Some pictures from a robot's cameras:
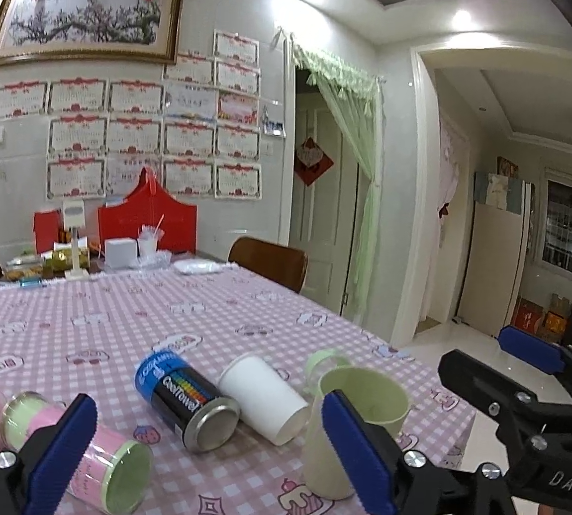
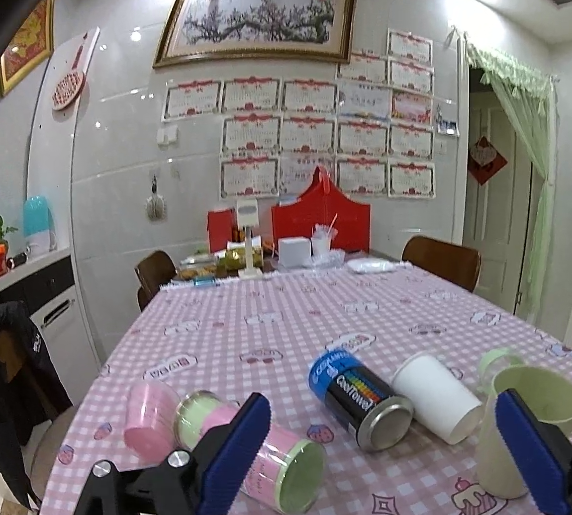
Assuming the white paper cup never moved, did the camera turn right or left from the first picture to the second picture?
left
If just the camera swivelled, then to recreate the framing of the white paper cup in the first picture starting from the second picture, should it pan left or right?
right
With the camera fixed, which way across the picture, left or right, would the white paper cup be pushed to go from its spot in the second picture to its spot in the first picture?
left
